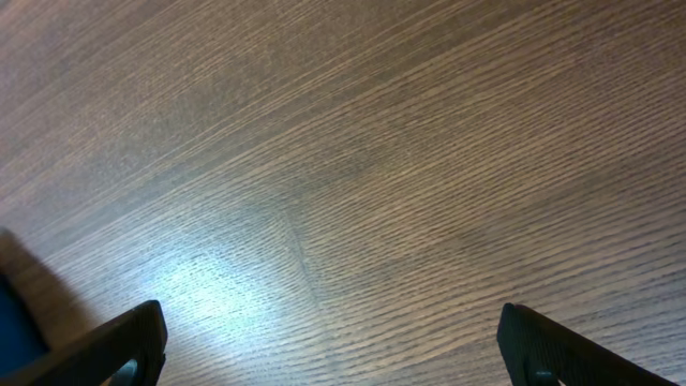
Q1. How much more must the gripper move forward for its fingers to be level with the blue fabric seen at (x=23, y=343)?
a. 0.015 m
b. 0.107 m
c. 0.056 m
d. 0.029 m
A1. b

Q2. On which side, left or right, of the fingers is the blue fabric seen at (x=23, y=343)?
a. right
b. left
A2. b

